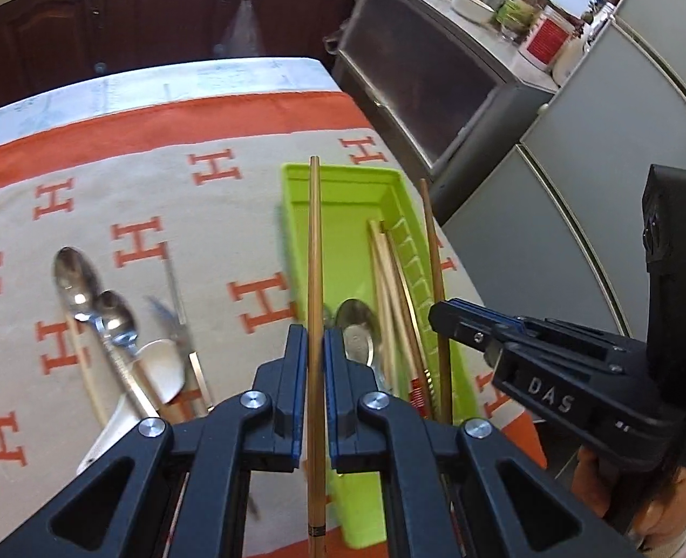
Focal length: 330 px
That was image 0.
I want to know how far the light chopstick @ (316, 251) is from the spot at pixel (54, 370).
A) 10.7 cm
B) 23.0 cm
B) 23.0 cm
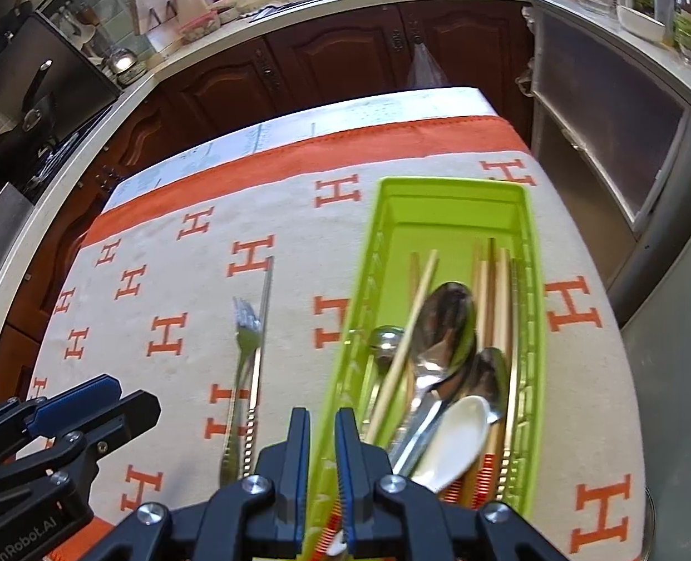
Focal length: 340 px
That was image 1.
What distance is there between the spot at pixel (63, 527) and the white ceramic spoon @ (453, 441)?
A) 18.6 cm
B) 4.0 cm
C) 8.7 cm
A) 18.6 cm
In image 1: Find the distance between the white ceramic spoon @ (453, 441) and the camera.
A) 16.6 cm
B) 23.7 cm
A) 16.6 cm
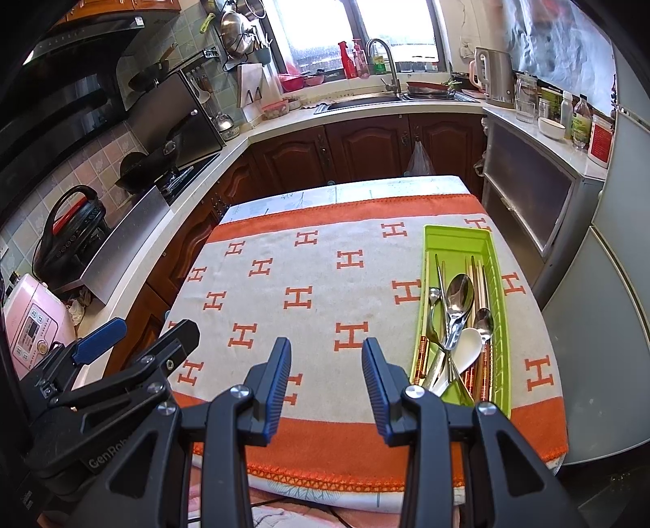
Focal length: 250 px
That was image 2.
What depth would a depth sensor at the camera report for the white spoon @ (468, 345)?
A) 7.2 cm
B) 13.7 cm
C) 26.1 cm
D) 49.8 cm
C) 26.1 cm
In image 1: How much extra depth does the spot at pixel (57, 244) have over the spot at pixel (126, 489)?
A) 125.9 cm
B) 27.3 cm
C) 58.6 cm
B) 27.3 cm
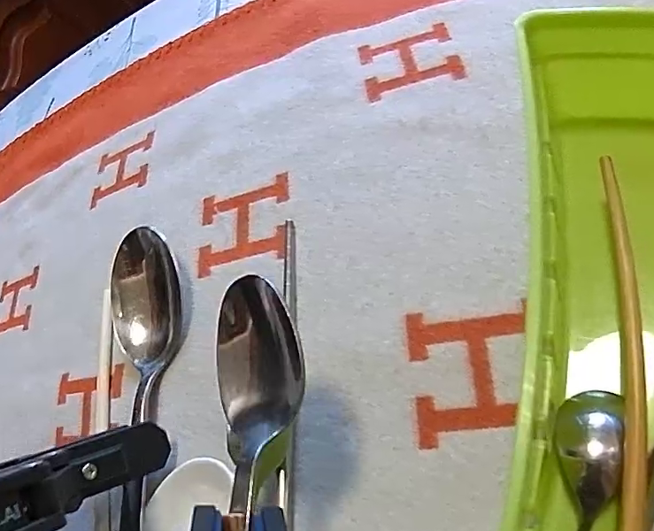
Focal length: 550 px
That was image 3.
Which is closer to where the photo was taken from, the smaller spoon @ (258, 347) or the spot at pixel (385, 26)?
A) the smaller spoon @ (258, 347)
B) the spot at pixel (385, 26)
A) the smaller spoon @ (258, 347)
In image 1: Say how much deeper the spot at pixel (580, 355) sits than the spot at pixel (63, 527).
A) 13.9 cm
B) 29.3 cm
A) 13.9 cm
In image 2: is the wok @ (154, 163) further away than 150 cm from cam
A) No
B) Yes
A) No
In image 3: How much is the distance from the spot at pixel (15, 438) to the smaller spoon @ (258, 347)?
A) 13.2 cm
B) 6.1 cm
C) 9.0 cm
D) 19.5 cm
D) 19.5 cm
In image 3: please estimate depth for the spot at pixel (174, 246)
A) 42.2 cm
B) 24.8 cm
B) 24.8 cm
